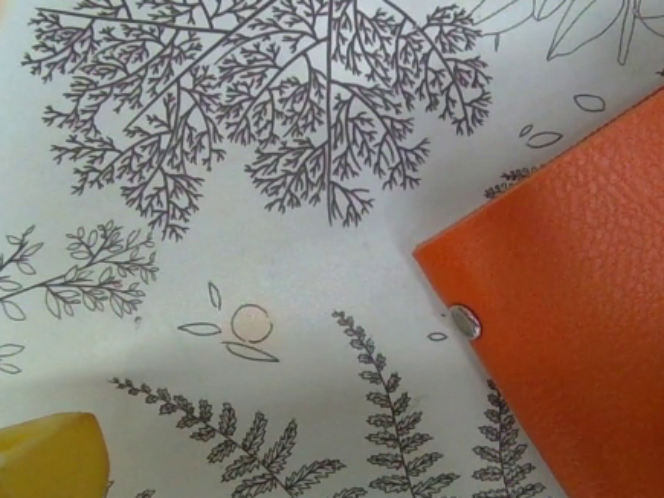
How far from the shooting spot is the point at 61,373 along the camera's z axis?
0.384 ft

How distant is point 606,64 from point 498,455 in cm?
7.2

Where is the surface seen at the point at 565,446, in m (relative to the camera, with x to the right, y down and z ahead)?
(0.037, 0.032, 0.093)

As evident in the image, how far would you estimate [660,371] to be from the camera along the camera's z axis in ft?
0.289

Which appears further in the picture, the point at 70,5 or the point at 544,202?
the point at 70,5

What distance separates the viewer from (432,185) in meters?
0.105

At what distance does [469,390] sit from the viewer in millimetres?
105

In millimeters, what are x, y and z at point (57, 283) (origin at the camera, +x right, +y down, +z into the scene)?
(-51, 6, 117)

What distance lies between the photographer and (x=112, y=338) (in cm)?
11.5

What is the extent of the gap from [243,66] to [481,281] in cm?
5.8

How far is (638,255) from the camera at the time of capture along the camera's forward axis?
0.284 ft

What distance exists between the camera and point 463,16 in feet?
0.336

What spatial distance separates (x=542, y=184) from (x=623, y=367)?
31 millimetres

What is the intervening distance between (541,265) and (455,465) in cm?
4.1

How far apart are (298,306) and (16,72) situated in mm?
70

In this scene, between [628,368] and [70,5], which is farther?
[70,5]

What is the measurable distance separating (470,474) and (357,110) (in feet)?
0.223

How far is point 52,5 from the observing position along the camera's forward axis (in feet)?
0.376

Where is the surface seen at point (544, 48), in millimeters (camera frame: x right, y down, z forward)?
(37, -35, 100)

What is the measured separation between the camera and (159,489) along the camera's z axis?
11.5cm

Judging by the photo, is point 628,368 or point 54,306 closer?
point 628,368
